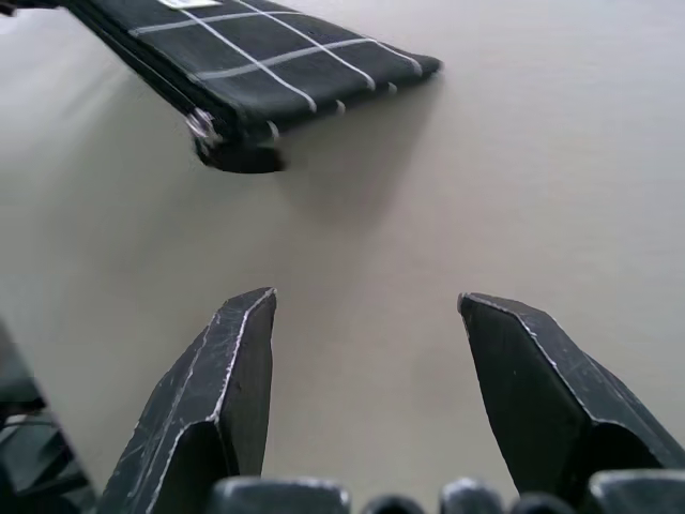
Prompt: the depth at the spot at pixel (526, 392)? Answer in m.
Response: 0.069 m

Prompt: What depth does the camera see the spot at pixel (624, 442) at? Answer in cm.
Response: 5.6 cm

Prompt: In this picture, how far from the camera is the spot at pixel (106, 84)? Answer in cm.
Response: 28.7 cm

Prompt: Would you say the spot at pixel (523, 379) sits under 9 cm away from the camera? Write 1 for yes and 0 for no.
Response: 1

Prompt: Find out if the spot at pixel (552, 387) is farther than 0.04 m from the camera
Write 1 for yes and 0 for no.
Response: 1

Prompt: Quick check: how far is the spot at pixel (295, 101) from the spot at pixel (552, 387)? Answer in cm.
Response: 12.7 cm

